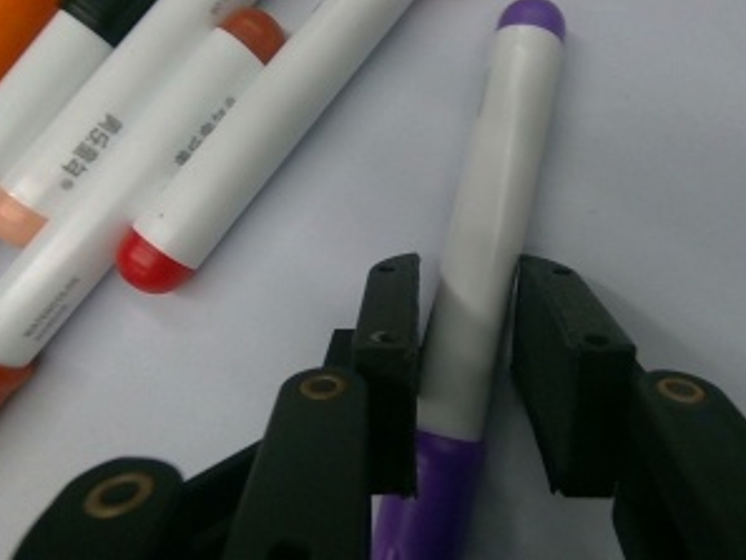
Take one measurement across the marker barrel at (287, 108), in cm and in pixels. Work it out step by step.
True span ≈ 1.4 cm
Opposite edges: (255, 81), (307, 124)
Apparent span = √((307 - 255)² + (124 - 81)²) = 67 px
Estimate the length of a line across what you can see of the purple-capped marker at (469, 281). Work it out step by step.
True span ≈ 1.3 cm
Opposite edges: (439, 274), (507, 290)
Apparent span = √((507 - 439)² + (290 - 274)²) = 70 px
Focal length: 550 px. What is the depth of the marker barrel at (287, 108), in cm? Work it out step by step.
Depth = focal length · true span / apparent span = 550 · 1.4 / 67 = 11.5 cm
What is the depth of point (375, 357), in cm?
7.1
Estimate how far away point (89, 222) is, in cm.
11.0
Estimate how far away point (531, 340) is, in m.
0.085
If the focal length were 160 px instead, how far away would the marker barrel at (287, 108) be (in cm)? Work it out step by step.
Depth = focal length · true span / apparent span = 160 · 1.4 / 67 = 3.3 cm
